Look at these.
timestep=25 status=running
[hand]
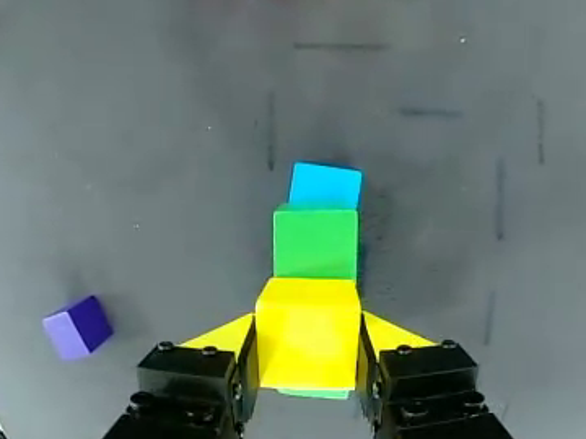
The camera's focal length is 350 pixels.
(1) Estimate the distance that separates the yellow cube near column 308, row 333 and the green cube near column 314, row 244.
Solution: 36 mm
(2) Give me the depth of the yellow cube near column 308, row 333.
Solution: 96 mm
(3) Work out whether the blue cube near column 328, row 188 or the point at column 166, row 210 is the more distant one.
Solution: the point at column 166, row 210
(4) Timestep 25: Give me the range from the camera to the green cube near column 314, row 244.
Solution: 122 mm
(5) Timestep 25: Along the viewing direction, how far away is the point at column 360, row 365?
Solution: 95 mm
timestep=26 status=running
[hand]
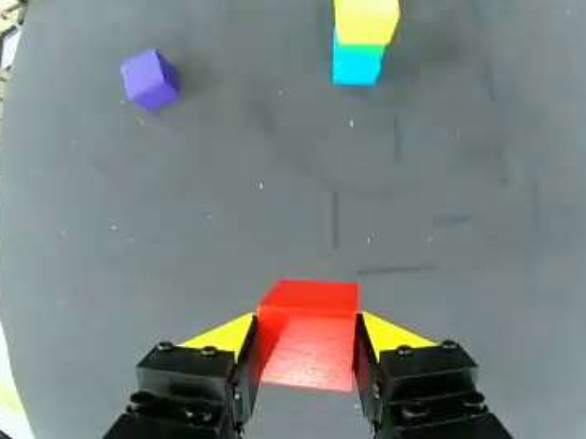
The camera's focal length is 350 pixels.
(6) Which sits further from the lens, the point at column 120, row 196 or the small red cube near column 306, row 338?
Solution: the point at column 120, row 196
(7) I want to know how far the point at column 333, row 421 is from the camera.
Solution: 235 mm
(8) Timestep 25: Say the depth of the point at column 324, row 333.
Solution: 95 mm
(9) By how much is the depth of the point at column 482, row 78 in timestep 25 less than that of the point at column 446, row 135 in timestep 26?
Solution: 62 mm
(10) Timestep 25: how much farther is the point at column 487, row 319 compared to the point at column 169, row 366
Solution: 111 mm
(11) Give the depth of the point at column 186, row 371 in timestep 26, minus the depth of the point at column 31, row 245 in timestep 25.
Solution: -118 mm
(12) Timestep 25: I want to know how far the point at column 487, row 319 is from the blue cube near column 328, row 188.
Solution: 134 mm
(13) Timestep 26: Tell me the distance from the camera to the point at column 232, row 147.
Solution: 236 mm
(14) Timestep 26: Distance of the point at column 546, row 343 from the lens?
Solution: 220 mm
